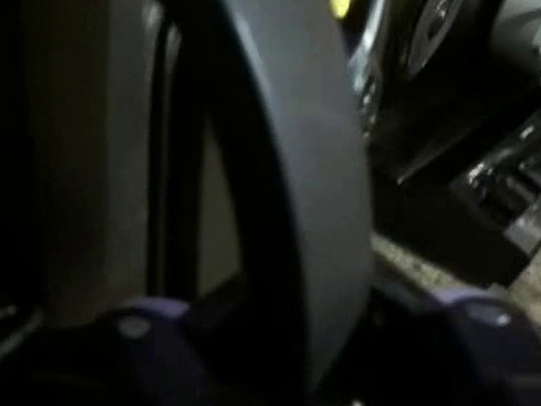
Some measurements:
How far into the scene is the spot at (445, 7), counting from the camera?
4.7ft
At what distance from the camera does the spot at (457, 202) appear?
4.3ft
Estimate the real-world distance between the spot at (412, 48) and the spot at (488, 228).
0.9ft
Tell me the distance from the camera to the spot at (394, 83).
4.7ft
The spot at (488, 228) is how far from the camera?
4.3ft
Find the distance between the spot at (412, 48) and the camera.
4.5ft
